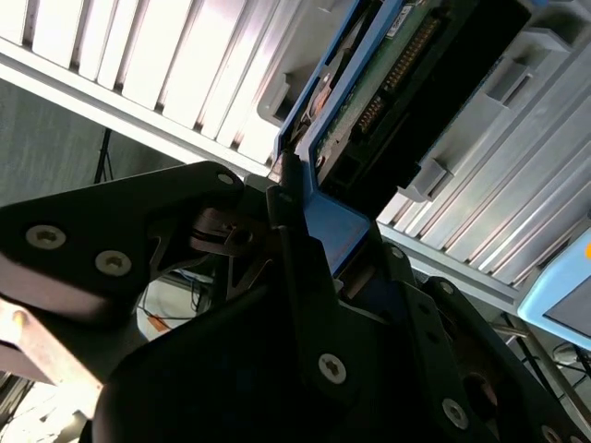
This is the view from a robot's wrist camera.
Operator: Determine whether pixel <590, 234> is positioned at a distance of less than 77 centimetres from the camera.
Robot: yes
Operator: How far away from the viewer does pixel <29, 101> sit? Use a full sentence.
Robot: The estimated depth of pixel <29, 101> from the camera is 112.5 centimetres.
Operator: So how far away from us is pixel <481, 243> in this picture? Use a full sentence.
Robot: The distance from the camera to pixel <481, 243> is 44.0 centimetres.
Operator: How far back from the lens is pixel <353, 66>? Use a full sentence.
Robot: The camera is separated from pixel <353, 66> by 15.3 centimetres.
Operator: What's the depth to pixel <30, 245>? Use a full sentence.
Robot: Pixel <30, 245> lies at roughly 6.8 centimetres from the camera.
Operator: Tell me the distance between the camera and pixel <258, 79>. Use a full sentence.
Robot: As far as I can tell, pixel <258, 79> is 33.9 centimetres from the camera.
